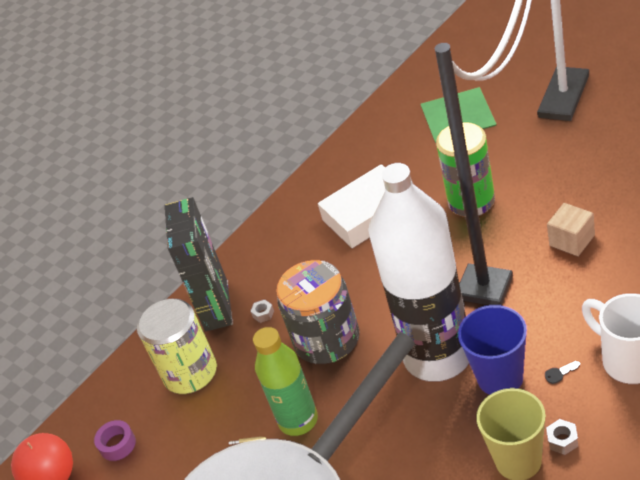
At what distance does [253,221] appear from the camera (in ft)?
5.583

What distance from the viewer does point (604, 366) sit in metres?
1.387

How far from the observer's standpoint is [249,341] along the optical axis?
1.541 meters

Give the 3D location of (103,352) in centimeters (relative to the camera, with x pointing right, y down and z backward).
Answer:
(-53.2, 27.6, -285.6)

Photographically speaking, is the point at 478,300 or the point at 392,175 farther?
the point at 478,300

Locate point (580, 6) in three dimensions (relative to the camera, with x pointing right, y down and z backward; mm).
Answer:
(423, -379, -1889)

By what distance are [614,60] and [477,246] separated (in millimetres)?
502

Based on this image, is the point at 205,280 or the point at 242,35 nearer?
the point at 205,280

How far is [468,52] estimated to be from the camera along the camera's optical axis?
6.130 ft

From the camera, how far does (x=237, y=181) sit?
319.2 centimetres

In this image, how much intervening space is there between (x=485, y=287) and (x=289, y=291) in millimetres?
258

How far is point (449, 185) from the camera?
5.184 feet

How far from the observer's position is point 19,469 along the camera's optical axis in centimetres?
140.0

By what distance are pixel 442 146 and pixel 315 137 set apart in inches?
67.93

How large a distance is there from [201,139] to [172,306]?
193.7 cm

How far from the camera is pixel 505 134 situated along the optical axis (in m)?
1.714
